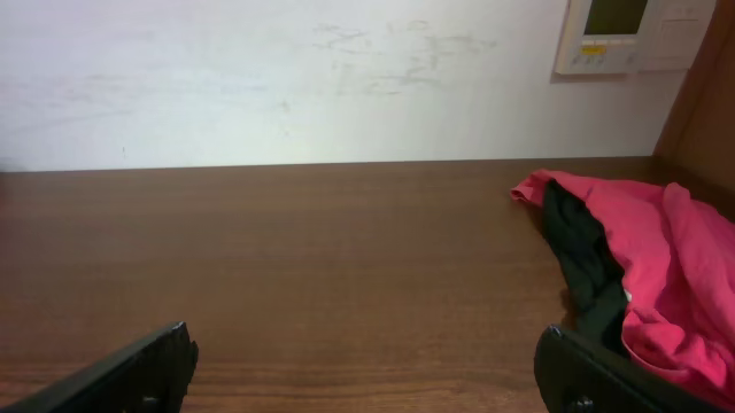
How far is it from the fingertips to the black garment seen at (572, 228), in centimetres? Use a full sentence.
Answer:
The gap from the gripper tips to the black garment seen at (572, 228) is around 37.6 cm.
